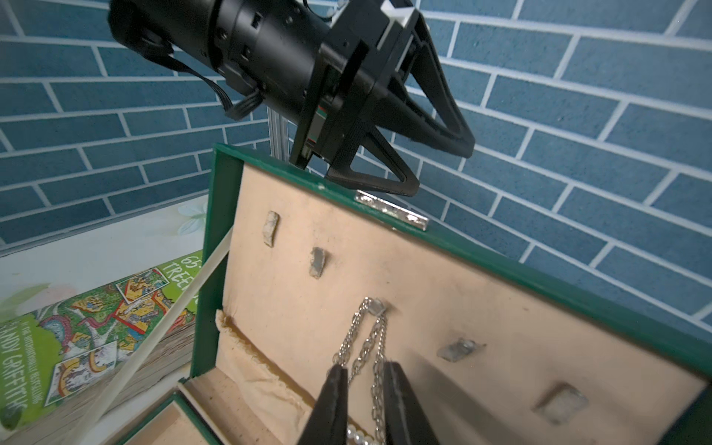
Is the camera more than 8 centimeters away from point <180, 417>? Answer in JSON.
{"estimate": true}

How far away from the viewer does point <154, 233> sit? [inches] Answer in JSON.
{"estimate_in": 14.9}

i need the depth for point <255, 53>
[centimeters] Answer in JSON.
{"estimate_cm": 13.6}

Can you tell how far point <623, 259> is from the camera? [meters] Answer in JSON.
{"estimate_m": 0.282}

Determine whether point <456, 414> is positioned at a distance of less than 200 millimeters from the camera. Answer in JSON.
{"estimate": true}

